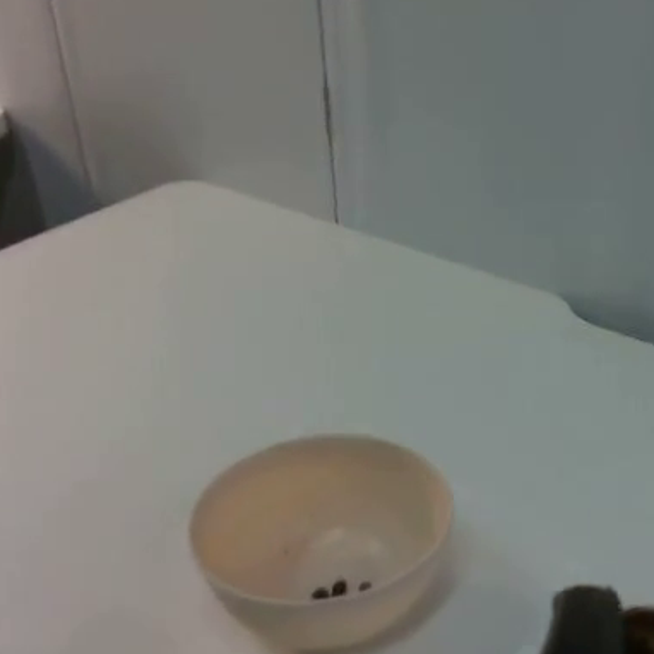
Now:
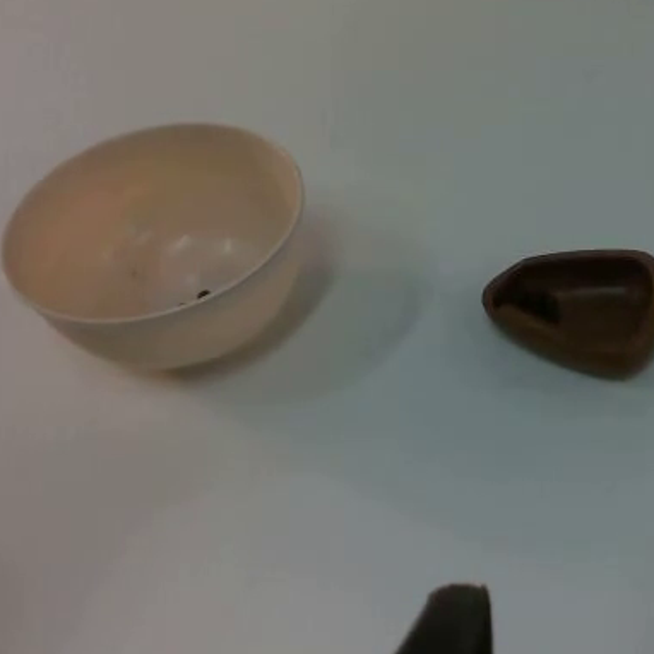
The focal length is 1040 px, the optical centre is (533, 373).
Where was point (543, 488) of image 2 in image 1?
out of view
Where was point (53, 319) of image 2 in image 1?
[224, 589]
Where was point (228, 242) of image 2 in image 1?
[373, 541]
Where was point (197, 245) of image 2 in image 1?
[346, 539]
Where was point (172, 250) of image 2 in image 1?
[323, 540]
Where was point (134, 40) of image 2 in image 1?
[324, 348]
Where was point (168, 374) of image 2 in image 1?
[298, 653]
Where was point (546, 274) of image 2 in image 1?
[650, 626]
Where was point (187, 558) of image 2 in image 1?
out of view
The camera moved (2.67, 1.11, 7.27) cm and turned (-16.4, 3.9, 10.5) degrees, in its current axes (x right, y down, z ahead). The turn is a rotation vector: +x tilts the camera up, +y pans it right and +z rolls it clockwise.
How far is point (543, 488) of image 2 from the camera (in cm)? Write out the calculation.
In image 1: out of view, so can't triangulate
Depth by eye ≈ 47.0 cm
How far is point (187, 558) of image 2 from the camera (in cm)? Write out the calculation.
In image 1: out of view, so can't triangulate
Depth by eye ≈ 45.9 cm
